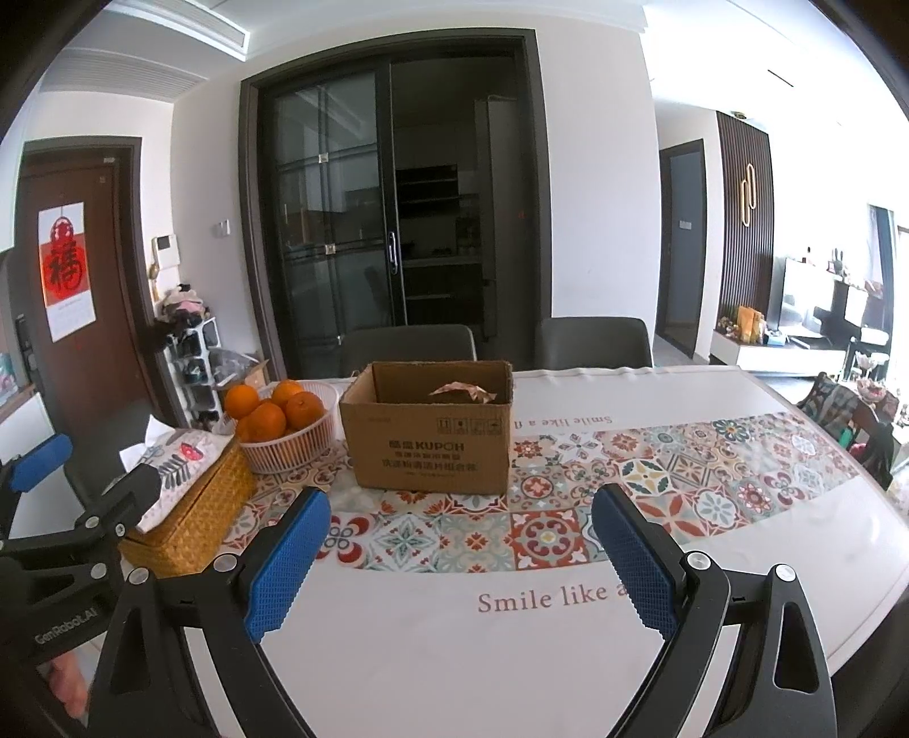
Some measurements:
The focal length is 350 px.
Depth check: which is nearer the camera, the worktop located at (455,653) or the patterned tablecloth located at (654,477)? Going with the worktop.
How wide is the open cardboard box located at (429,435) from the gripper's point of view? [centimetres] I'd say 22.9 centimetres.
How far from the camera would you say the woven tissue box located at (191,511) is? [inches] The depth is 13.4 inches.
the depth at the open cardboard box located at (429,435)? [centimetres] Close to 45.4 centimetres.
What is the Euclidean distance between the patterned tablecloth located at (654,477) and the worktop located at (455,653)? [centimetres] About 40.2 centimetres apart.
